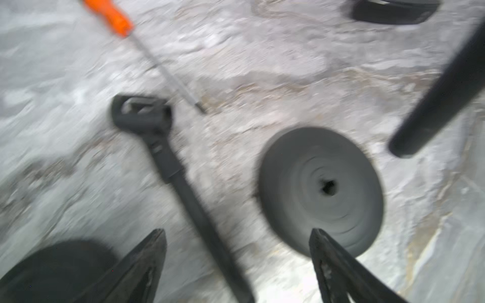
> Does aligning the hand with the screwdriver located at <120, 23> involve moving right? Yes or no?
No.
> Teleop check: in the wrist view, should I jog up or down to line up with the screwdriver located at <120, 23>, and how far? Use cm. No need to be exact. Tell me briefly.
Target offset 12 cm up.
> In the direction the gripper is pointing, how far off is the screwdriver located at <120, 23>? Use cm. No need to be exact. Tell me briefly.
About 18 cm along the axis.
